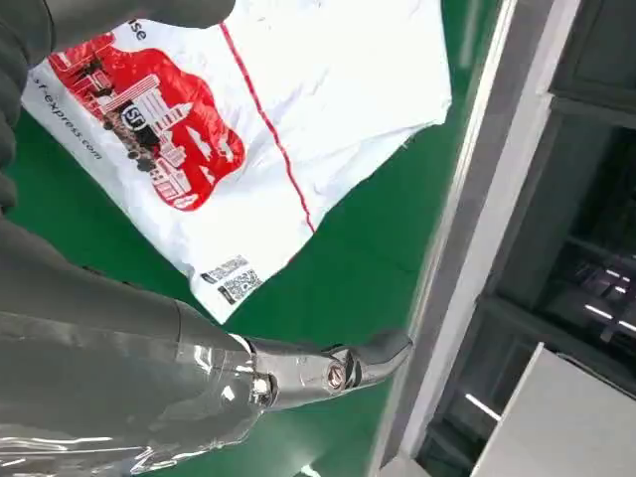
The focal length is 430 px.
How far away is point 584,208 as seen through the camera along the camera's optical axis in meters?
2.644

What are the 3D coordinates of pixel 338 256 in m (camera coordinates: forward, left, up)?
(0.556, -0.026, -0.024)

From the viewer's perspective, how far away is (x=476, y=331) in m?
3.156

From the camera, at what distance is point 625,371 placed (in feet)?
8.074

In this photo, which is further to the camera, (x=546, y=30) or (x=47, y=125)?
(x=546, y=30)

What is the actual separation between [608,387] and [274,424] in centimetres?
253.1

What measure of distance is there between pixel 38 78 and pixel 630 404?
300.0 centimetres

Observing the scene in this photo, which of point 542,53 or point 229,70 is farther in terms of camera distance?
point 542,53

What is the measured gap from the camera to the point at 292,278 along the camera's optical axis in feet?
1.669

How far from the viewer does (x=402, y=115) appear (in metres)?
0.438

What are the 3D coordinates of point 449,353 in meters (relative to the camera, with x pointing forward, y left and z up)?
(3.181, -0.966, -0.847)

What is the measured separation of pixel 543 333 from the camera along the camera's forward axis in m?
2.750

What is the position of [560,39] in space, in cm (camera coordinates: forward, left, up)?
(223.5, -124.8, 102.5)

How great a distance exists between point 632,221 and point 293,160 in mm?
2817

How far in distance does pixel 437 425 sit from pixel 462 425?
0.691 ft

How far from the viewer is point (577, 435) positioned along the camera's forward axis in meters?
2.538

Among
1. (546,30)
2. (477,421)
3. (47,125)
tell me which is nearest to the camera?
(47,125)

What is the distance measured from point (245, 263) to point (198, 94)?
0.169 m

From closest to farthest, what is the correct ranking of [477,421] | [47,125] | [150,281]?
1. [47,125]
2. [150,281]
3. [477,421]

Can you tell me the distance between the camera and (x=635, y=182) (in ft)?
8.082

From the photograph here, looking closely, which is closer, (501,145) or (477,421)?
(501,145)

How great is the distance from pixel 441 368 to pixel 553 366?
807mm

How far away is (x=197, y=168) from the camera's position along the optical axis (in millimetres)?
298
